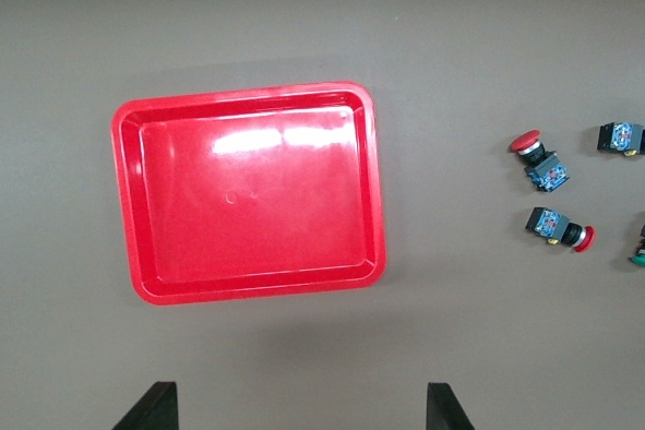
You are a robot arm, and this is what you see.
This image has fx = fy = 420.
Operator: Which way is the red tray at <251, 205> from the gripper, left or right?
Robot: Left!
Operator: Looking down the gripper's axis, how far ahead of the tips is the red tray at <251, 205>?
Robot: About 0.411 meters.
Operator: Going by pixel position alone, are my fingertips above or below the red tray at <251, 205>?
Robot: Below.
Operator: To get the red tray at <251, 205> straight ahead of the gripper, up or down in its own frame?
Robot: Up.
